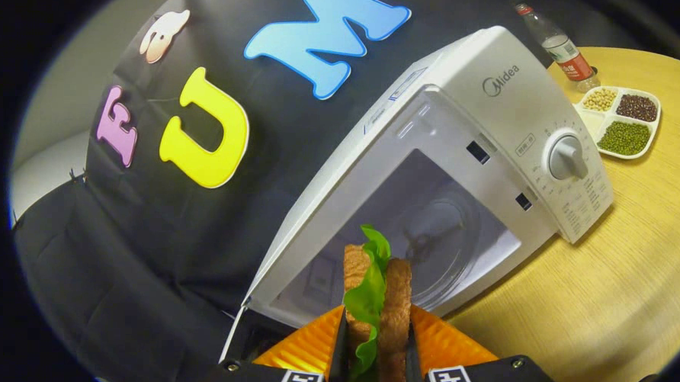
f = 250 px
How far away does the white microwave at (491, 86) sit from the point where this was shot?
I'd estimate 11.5 centimeters.

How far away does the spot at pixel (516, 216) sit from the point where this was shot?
I'd estimate 18.5 centimeters.

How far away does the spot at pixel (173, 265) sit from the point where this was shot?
I'd estimate 75.6 centimeters.

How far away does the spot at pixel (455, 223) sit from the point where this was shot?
I'd estimate 28.6 centimeters.

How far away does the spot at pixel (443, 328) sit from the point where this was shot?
I'd estimate 9.5 centimeters.

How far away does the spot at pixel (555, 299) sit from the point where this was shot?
I'd estimate 15.0 centimeters.

